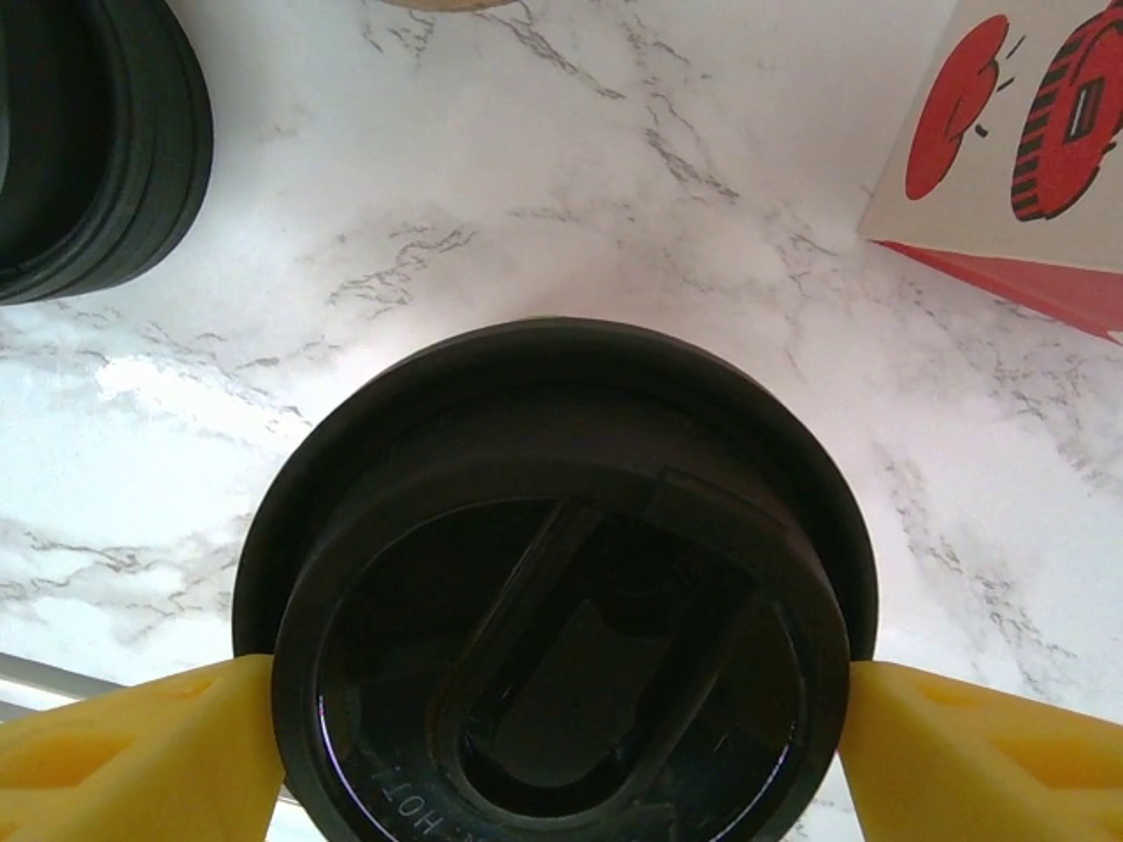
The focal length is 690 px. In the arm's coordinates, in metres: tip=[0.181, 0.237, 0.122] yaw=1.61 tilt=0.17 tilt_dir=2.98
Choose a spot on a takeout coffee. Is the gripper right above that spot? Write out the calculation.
Takeout coffee: at (562, 676)
Spot straight below the gripper: (565, 693)
Gap right in the image ≈ -0.001 m
Gap up in the image ≈ 0.009 m
Image right, in the arm's axes = (cos(yaw), sin(yaw)) = (cos(1.61), sin(1.61)) = (-0.039, 0.999)
Image up, in the arm's axes = (-sin(yaw), cos(yaw)) = (-0.999, -0.039)
Move = gap right × image right + gap up × image up = -0.001 × (-0.039, 0.999) + 0.009 × (-0.999, -0.039) = (-0.009, -0.001) m
Target = tip + move = (0.181, 0.237) + (-0.009, -0.001) = (0.172, 0.236) m
Distance to move = √((-0.009)² + (-0.001)²) = 0.009 m
Lined up (within 0.02 m)? 0.009 < 0.02, so yes
